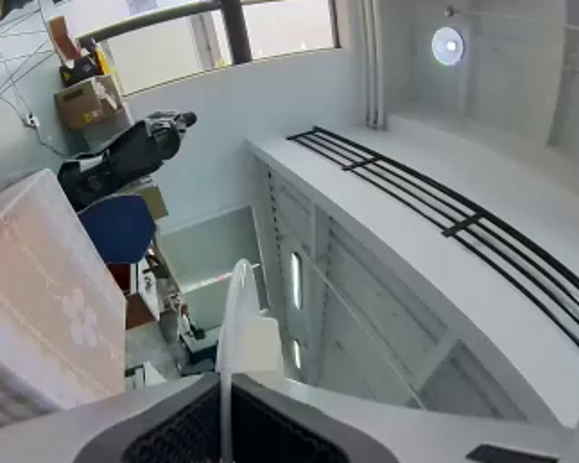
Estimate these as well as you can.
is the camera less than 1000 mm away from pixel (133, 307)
No.
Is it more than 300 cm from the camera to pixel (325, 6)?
Yes.
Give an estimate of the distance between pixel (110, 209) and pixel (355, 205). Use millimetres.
About 1977 mm.
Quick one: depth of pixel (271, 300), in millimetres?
About 6516 mm.
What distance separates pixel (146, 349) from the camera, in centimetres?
About 331.6 cm.
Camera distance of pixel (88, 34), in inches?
About 99.0 in.
